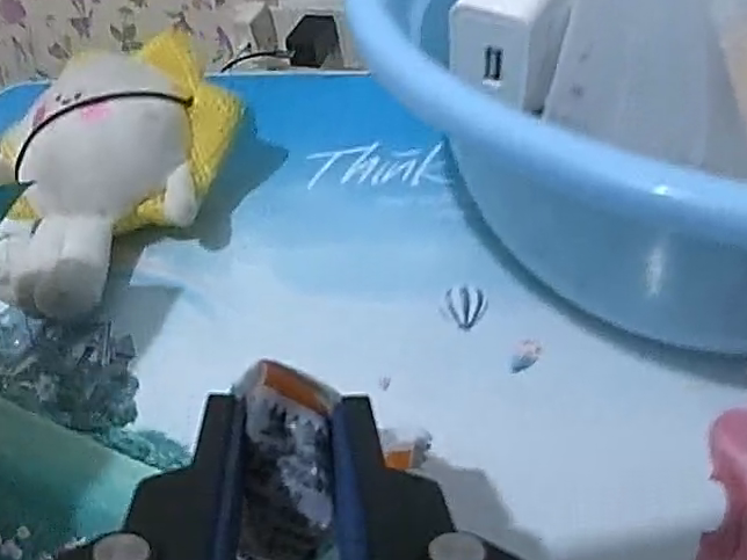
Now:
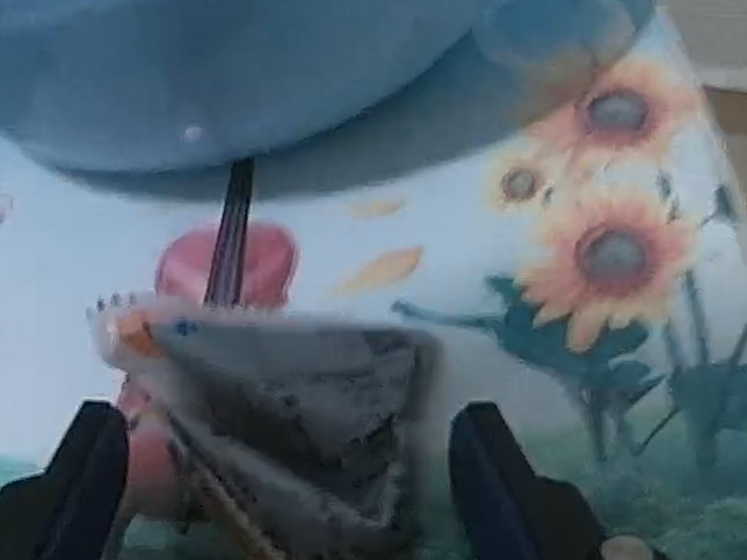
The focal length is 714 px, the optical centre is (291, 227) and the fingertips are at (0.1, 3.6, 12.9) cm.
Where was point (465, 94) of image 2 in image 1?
out of view
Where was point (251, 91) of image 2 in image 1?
out of view
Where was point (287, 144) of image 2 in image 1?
out of view
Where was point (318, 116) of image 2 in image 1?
out of view
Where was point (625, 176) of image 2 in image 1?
out of view
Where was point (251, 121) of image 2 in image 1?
out of view
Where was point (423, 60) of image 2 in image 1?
out of view
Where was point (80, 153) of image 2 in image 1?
[624, 318]
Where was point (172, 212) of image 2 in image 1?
[706, 388]
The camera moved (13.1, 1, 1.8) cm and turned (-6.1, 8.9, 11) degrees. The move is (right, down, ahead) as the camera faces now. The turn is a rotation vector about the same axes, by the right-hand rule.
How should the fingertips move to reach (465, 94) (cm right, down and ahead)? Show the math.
In image 1: out of view, so can't triangulate
Depth by eye ≈ 18.8 cm
Right of the camera ≈ 4.8 cm
Down from the camera ≈ -3.6 cm
Offset = (right, down, depth) - fingertips = (4.8, -3.6, 18.8) - (0.1, 3.6, 12.9) = (4.7, -7.2, 5.9) cm
Between the fingers? no
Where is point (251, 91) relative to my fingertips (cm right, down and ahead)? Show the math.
In image 1: out of view, so can't triangulate
Depth by eye ≈ 15.2 cm
Right of the camera = (x - centre x) × depth / focal length = (251 - 291) × 15.2 / 714 = -0.9 cm
Down from the camera = (y - centre y) × depth / focal length = (91 - 227) × 15.2 / 714 = -2.9 cm
Offset = (right, down, depth) - fingertips = (-0.9, -2.9, 15.2) - (0.1, 3.6, 12.9) = (-1.0, -6.5, 2.3) cm
Between the fingers? no
